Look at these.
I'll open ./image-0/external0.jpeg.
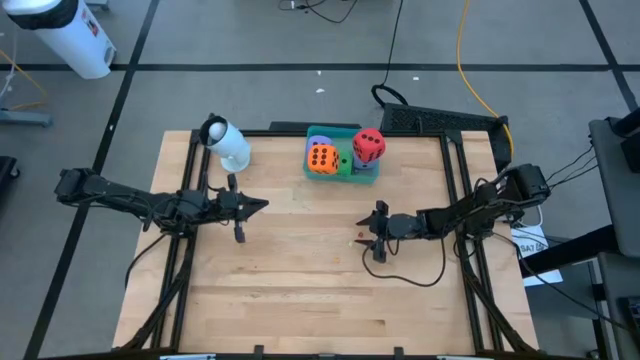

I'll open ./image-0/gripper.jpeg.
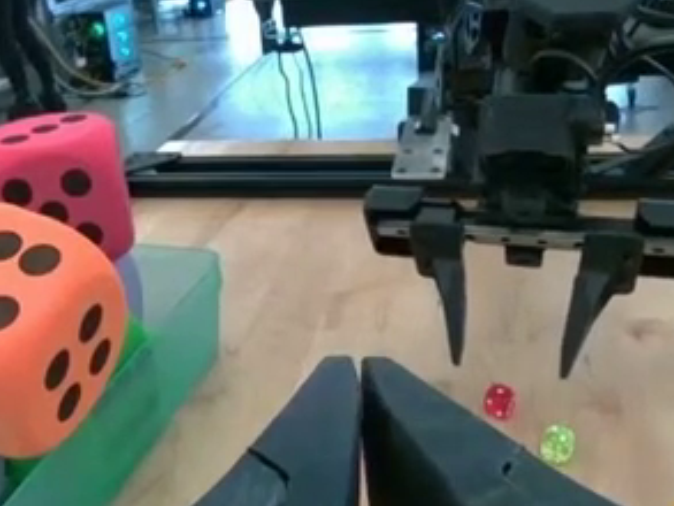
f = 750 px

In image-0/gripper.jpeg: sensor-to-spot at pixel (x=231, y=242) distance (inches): 26.1
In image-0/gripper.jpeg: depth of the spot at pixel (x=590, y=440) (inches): 16.2
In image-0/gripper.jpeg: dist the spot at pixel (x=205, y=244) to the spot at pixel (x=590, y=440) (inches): 14.6
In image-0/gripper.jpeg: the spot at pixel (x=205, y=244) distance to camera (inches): 26.0
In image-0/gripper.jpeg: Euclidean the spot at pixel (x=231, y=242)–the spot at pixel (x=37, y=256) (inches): 14.7
